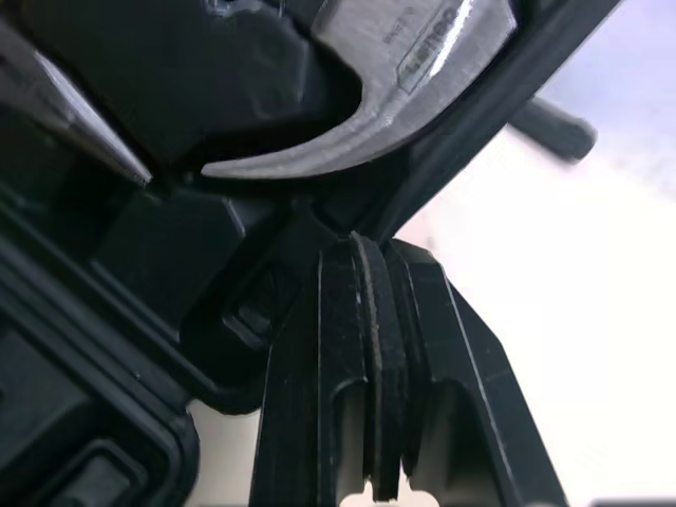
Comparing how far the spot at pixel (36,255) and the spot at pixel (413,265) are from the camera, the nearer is the spot at pixel (413,265).
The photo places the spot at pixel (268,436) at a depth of 53 mm.
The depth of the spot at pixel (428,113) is 79 mm.
